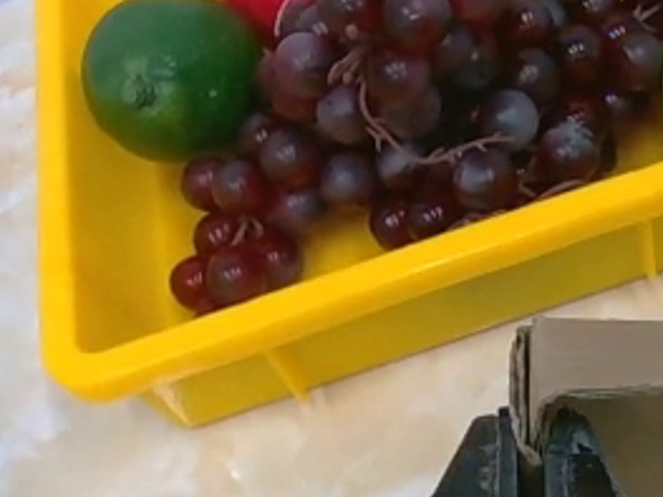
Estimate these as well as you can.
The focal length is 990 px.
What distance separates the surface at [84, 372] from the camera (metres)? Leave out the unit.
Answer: 0.303
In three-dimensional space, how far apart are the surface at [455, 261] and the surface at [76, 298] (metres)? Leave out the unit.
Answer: 0.119
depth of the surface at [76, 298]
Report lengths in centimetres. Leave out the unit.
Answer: 32.4
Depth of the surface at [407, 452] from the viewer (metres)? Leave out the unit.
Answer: 0.323
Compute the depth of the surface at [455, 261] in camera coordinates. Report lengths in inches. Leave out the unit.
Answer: 11.2
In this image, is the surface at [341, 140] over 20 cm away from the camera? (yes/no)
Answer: yes
